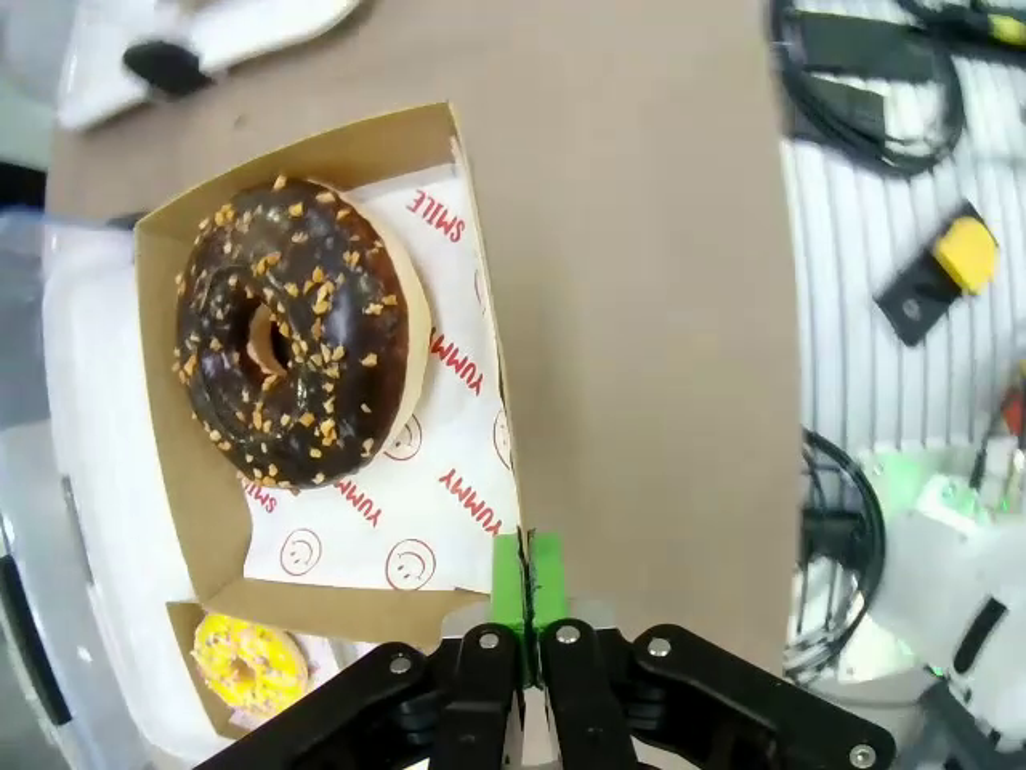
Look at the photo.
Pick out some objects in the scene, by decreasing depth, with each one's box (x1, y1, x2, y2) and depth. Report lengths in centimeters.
black cable: [784, 430, 887, 682]; 43.5 cm
black cable: [770, 0, 965, 178]; 40.2 cm
yellow and black device: [875, 202, 997, 346]; 38.4 cm
white plastic object: [58, 0, 359, 130]; 35.8 cm
yellow donut: [192, 613, 309, 717]; 35.2 cm
white plastic object: [872, 475, 1026, 741]; 35.0 cm
cardboard box: [136, 104, 486, 648]; 18.4 cm
white printed paper: [244, 167, 519, 592]; 17.7 cm
chocolate donut: [173, 176, 430, 488]; 13.9 cm

